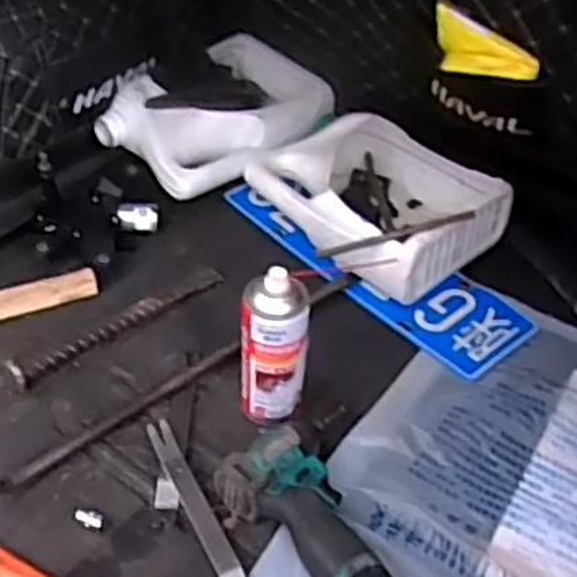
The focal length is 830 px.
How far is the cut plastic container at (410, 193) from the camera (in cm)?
108.9
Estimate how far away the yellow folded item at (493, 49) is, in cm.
89.2
